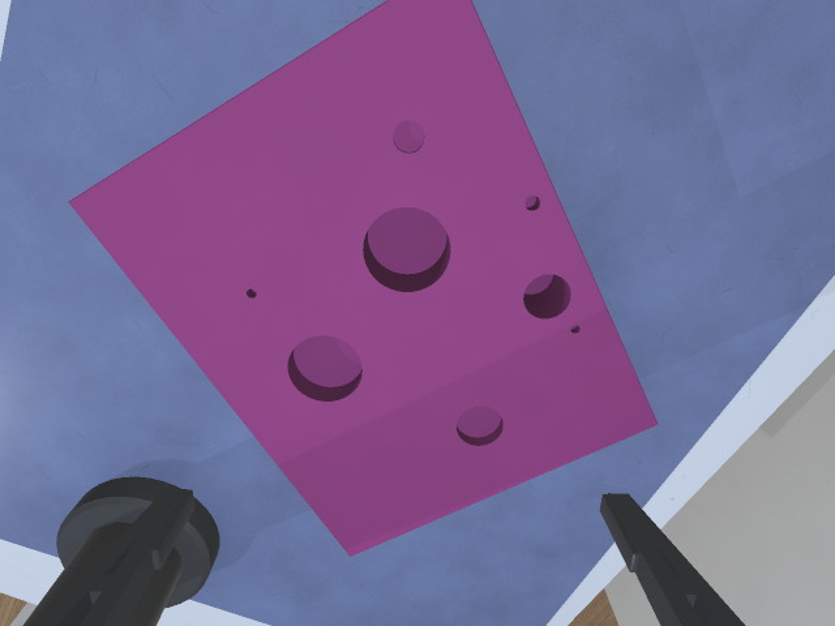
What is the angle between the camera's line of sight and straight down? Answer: 22°.
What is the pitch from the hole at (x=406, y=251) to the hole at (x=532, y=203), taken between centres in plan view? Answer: 5.4 centimeters.
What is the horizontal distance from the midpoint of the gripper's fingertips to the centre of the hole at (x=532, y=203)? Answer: 6.2 centimeters.
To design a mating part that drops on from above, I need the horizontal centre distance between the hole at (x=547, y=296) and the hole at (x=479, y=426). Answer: 7.1 centimeters.
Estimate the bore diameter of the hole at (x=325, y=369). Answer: 3.4 centimeters.
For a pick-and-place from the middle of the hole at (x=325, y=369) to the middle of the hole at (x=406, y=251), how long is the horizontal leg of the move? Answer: 6.7 centimeters.
